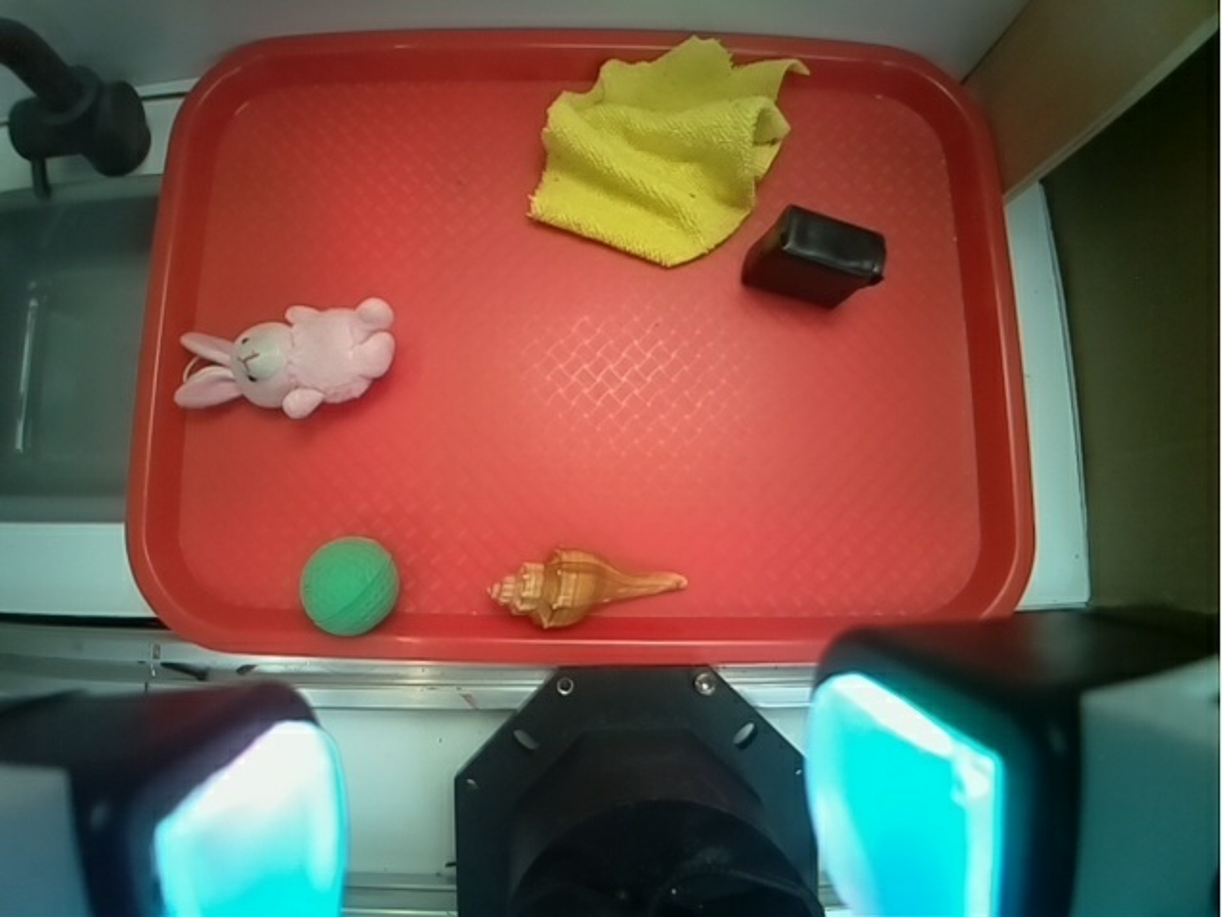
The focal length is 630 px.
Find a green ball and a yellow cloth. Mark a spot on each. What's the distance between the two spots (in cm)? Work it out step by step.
Green ball: pixel (350, 581), depth ~ 25.2 cm
Yellow cloth: pixel (659, 149), depth ~ 29.2 cm
Offset in the image plane ~ 23.4 cm
Depth offset = 29.2 - 25.2 = 4.0 cm
Straight-line distance = sqrt(offset in the image plane**2 + depth offset**2) = sqrt(23.4**2 + 4.0**2) = 23.7 cm
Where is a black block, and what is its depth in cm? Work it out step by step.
Pixel: (816, 258)
Edge pixels: (757, 242), (882, 277)
Size in the image = sqrt((882 - 757)**2 + (277 - 242)**2) = 130 px
True size ~ 5.6 cm
Distance from the camera = focal length * true size / size in the image = 630 * 5.6 / 130 = 27.1 cm
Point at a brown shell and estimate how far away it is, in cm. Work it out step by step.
Pixel: (575, 587)
Edge pixels: (576, 551), (595, 610)
Size in the image = sqrt((595 - 576)**2 + (610 - 551)**2) = 62 px
True size ~ 2.5 cm
Distance from the camera = focal length * true size / size in the image = 630 * 2.5 / 62 = 25.4 cm
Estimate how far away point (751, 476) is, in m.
0.289
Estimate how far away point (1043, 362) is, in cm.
29.7
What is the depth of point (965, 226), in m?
0.298
